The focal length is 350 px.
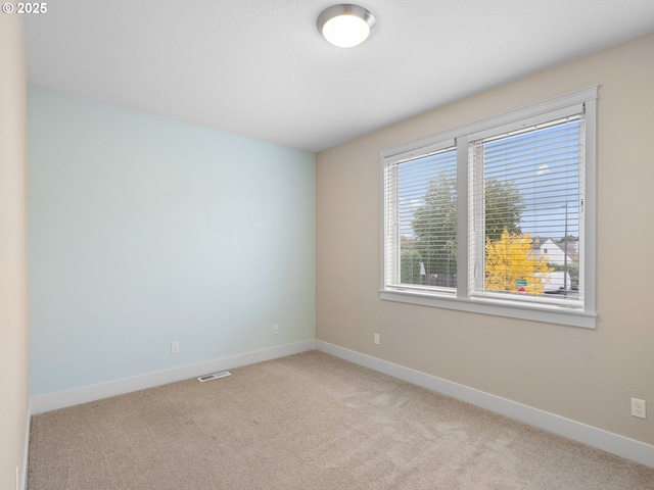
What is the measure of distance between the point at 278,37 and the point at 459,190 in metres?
1.90

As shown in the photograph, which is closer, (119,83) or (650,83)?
(650,83)

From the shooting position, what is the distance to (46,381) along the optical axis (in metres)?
2.81

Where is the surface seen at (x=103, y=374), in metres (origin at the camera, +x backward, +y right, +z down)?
(-3.08, -1.97, 1.14)

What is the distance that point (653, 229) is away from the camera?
2.09 metres

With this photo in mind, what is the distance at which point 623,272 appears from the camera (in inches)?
86.6

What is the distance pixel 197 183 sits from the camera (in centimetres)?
365

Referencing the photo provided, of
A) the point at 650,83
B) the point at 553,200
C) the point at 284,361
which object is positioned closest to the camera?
the point at 650,83

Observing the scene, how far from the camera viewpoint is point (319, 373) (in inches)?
147

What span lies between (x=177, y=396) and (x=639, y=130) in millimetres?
3975

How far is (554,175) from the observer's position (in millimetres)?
2553

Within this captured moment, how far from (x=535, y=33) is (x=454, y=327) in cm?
226

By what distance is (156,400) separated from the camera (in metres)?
3.04

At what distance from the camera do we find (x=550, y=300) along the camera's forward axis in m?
2.55

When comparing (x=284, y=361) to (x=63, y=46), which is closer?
(x=63, y=46)

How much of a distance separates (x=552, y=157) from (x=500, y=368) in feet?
5.47

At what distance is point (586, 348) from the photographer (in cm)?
235

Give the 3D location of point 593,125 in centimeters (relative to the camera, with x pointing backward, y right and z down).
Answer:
(-231, 176, -80)

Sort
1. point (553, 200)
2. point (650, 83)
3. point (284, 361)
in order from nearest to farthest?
point (650, 83) < point (553, 200) < point (284, 361)

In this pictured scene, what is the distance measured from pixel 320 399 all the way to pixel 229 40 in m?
2.85

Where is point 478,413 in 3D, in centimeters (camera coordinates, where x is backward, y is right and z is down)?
(-278, 121, 135)

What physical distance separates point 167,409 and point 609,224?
3529mm

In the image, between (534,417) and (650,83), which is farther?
(534,417)
